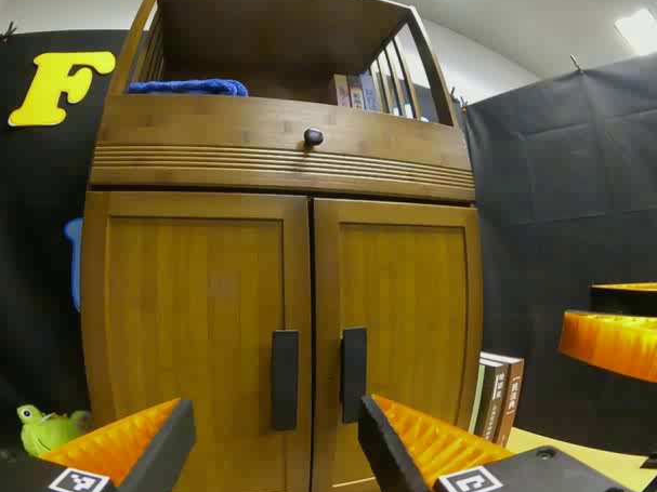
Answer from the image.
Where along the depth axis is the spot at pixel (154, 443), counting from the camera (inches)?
approximately 3.8 in
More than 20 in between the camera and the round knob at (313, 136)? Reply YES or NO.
NO
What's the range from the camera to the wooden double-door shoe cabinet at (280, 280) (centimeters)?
approximately 42.0 cm
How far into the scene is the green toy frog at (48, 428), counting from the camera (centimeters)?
approximately 33.0 cm
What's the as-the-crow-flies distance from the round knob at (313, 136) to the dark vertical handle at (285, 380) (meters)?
approximately 0.350 m
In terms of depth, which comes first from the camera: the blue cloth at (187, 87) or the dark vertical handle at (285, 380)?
the dark vertical handle
